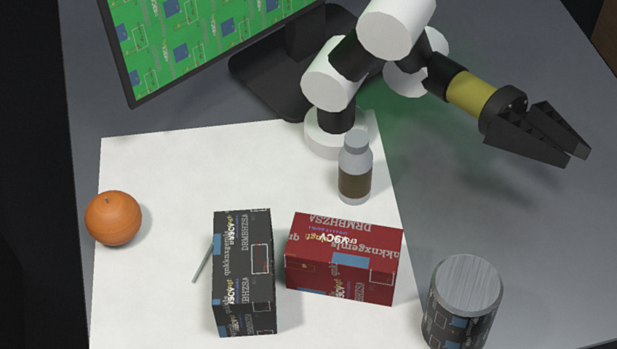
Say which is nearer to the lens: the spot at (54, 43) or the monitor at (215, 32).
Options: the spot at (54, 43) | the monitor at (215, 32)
the monitor at (215, 32)

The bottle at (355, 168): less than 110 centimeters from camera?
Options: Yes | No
Yes

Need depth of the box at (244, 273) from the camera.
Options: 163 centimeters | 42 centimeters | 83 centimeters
83 centimeters

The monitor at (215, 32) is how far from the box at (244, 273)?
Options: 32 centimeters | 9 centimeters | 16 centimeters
32 centimeters

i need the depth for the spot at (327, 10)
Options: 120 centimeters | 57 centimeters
120 centimeters

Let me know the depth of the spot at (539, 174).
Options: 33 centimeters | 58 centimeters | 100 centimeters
100 centimeters

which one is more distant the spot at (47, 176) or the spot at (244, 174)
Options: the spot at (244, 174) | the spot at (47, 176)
the spot at (47, 176)

